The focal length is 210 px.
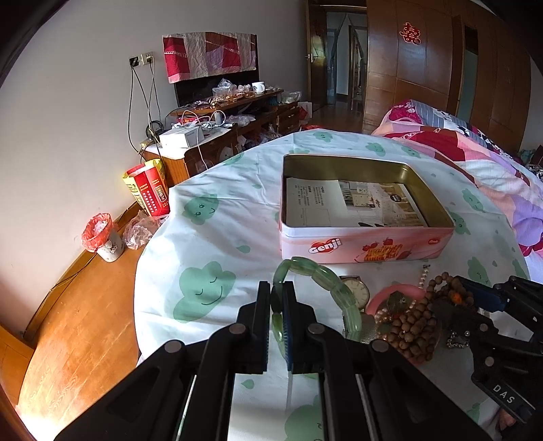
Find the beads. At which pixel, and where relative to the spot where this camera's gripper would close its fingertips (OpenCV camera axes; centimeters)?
(410, 325), offset (10.1, 3.3, -1.2)

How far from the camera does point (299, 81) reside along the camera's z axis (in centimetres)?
228.3

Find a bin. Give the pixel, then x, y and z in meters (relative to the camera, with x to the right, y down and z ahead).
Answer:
(101,237), at (-0.899, 0.023, 0.819)

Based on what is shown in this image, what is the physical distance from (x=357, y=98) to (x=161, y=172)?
433.4cm

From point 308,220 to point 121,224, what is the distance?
1362 millimetres

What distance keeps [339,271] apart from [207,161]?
1097 millimetres

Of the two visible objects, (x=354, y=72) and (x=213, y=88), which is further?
(x=354, y=72)

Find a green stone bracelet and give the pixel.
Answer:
(326, 278)

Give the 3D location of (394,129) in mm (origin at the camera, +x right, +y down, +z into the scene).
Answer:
(578, -497, 786)

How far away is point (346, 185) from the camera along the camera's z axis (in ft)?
0.956

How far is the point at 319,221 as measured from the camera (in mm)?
242

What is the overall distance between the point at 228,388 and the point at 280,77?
8.617 feet

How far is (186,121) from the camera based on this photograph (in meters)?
1.130

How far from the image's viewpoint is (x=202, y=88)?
1.137 metres

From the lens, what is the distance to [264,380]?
11.7 cm

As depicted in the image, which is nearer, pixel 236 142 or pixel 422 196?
pixel 422 196

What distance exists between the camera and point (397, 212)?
24.8cm

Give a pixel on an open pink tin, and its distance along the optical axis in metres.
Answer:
(367, 234), 0.170 metres

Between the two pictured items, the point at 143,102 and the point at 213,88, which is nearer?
the point at 143,102

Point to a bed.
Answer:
(475, 152)

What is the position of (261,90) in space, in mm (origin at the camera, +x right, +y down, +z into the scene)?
(-86, -1044, 1258)

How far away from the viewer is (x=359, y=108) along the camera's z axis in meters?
3.363
